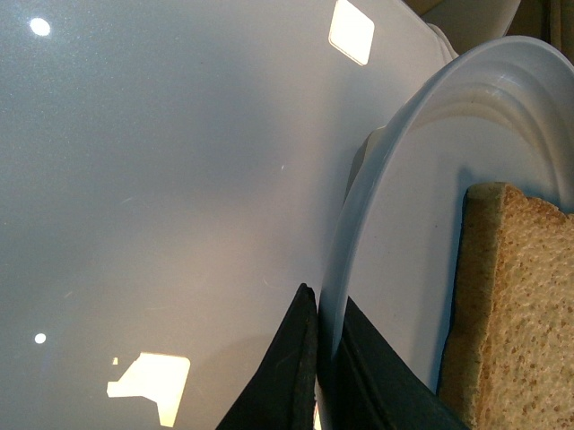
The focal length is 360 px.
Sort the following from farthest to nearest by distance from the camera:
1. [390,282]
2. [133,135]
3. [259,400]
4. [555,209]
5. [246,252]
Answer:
[246,252] → [133,135] → [555,209] → [390,282] → [259,400]

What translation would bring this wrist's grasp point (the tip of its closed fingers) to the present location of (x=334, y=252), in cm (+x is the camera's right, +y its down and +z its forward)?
(0.3, -1.3, -1.2)

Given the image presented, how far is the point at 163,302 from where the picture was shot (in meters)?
0.34

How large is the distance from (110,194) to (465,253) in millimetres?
292

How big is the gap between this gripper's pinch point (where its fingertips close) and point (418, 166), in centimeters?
6.2

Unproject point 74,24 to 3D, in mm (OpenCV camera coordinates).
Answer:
(-188, -174, 315)

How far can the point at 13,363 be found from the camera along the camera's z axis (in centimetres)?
27.2

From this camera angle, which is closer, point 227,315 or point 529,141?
point 529,141

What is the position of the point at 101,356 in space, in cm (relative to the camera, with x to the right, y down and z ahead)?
(-15.9, 11.7, 30.5)

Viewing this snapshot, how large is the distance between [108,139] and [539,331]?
340mm

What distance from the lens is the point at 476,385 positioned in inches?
4.86

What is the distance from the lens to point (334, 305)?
85 millimetres

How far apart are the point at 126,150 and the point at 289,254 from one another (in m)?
0.20

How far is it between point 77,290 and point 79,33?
0.23 m

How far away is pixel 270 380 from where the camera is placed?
0.218ft

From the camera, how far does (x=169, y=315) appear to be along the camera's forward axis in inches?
13.33

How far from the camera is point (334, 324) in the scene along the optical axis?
80mm

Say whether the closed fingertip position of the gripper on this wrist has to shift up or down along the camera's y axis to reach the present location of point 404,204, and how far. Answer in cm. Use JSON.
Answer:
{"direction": "up", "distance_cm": 2.7}

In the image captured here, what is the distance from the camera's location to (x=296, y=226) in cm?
42.6

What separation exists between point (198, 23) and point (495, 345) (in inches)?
15.68

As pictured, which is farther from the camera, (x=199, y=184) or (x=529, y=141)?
(x=199, y=184)

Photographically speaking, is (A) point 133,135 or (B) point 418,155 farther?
(A) point 133,135

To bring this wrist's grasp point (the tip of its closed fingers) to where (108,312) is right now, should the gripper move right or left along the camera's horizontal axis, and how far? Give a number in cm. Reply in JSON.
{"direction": "left", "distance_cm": 16.4}

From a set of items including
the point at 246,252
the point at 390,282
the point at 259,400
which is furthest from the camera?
the point at 246,252

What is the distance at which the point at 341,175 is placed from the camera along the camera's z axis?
0.47 metres

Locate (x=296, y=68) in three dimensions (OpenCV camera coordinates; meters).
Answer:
(0.012, -0.190, 0.447)

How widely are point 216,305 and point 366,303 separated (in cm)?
27.4
